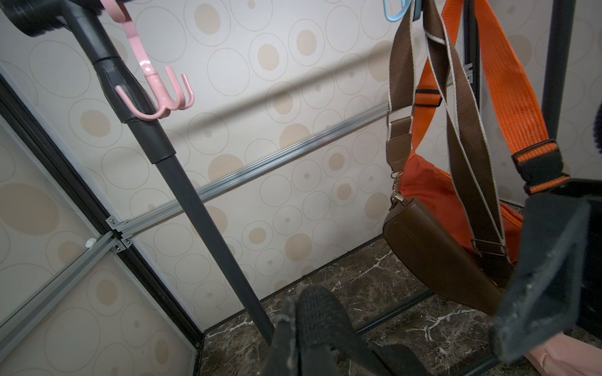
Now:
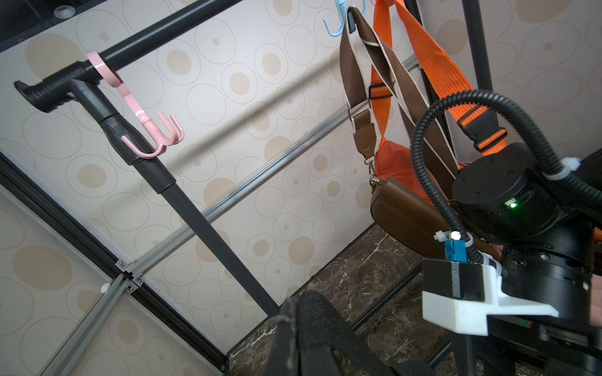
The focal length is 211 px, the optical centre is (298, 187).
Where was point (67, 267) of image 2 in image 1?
[55, 214]
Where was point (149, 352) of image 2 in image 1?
[125, 317]
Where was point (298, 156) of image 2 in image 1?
[314, 149]
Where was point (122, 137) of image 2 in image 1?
[117, 87]
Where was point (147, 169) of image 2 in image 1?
[143, 132]
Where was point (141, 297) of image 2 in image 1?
[127, 259]
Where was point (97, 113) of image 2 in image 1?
[91, 50]
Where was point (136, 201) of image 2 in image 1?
[137, 160]
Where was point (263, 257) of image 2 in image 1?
[258, 245]
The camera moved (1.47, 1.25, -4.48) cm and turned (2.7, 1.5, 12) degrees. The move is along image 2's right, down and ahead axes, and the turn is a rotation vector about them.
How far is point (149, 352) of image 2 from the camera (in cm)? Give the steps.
In image 1: (125, 317)
Lens distortion: small, but non-square pixels can throw off triangulation
Depth by eye ≈ 53.2 cm
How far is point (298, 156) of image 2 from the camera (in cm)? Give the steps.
In image 1: (314, 149)
Lens distortion: small
With the camera's turn undone = (314, 149) rotated by (-2.7, -1.5, -12) degrees = (301, 157)
Disparity in x = 301 - 298 = 3 px, too small to triangulate
Depth by eye ≈ 71.3 cm
